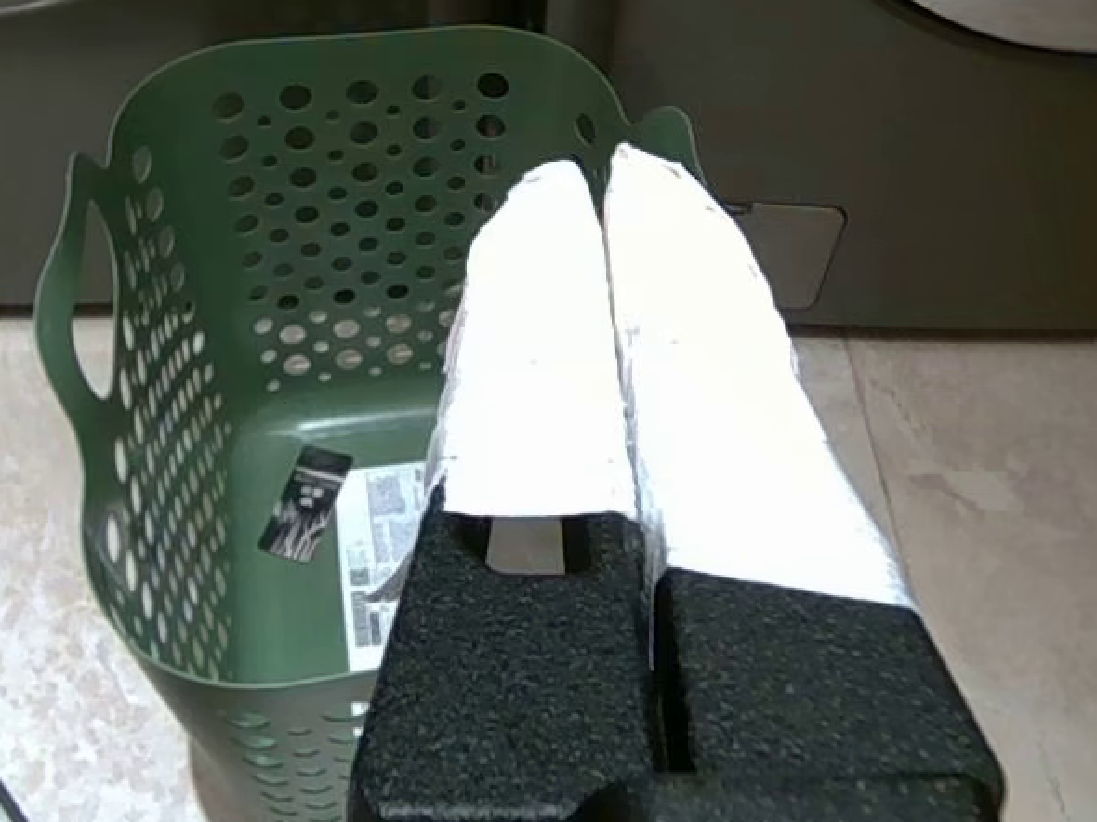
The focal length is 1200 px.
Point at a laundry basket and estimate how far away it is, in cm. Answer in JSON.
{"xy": [317, 159], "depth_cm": 74.5}
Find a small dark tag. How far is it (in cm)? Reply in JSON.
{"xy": [309, 497], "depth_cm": 83.8}
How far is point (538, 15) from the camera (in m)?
0.78
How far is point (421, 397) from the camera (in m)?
0.89
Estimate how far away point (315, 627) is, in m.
0.78
